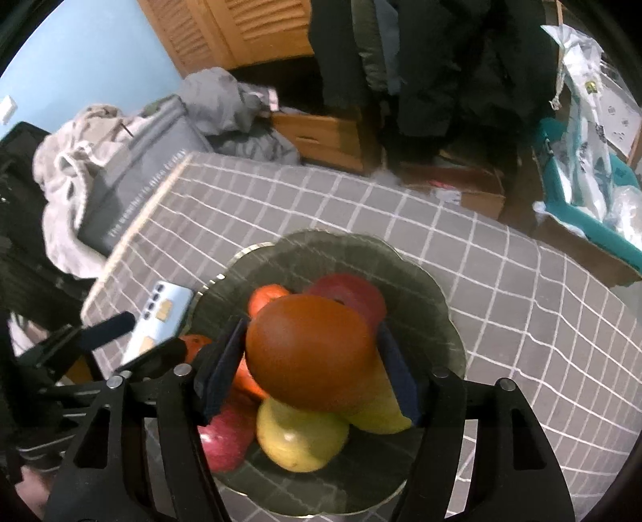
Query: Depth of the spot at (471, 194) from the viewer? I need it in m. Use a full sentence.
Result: In this image, the depth of the spot at (471, 194) is roughly 0.47 m.
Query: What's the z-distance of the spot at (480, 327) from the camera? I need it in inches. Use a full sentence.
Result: The distance between the lens and the spot at (480, 327) is 7 in.
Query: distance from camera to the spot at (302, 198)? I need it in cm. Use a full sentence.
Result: In camera coordinates, the spot at (302, 198) has a depth of 29 cm.
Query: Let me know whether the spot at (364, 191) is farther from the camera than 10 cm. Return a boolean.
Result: True
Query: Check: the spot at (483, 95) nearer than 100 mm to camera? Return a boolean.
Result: False
